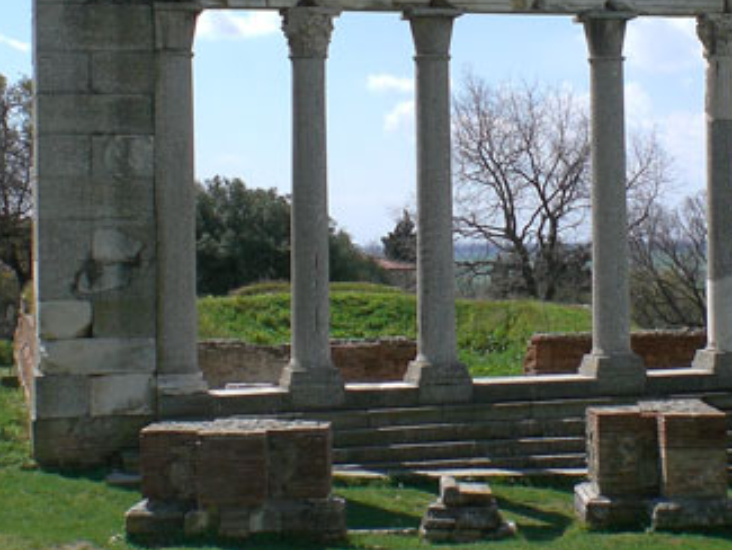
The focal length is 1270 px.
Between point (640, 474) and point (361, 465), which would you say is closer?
point (640, 474)

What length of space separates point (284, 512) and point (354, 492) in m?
2.11

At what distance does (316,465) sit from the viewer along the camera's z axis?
11127 mm

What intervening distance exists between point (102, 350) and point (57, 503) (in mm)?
2559

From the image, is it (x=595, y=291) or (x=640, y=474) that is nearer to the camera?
(x=640, y=474)

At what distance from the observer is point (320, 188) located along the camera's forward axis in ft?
50.4

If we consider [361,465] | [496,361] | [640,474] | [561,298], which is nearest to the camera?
[640,474]

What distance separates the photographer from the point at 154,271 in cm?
1499

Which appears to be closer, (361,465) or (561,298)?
(361,465)

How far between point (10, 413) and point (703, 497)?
419 inches

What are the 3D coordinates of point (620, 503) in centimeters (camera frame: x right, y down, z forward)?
(234, 211, 1151)

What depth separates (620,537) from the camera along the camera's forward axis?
10936mm

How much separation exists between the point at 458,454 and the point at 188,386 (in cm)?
319

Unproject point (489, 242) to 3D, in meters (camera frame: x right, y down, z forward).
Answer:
(3.91, -1.03, 39.78)

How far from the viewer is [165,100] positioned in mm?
14946

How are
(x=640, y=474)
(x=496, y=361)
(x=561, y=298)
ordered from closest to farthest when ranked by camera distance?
1. (x=640, y=474)
2. (x=496, y=361)
3. (x=561, y=298)

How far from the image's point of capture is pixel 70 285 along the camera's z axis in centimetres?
1484

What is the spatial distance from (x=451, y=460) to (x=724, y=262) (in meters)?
4.43

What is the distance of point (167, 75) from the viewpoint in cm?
1493

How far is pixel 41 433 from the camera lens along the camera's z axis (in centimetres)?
1470

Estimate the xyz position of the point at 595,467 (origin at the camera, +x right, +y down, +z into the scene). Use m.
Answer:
(2.14, 1.80, 11.70)

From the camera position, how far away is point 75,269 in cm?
1486

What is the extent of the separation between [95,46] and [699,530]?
340 inches
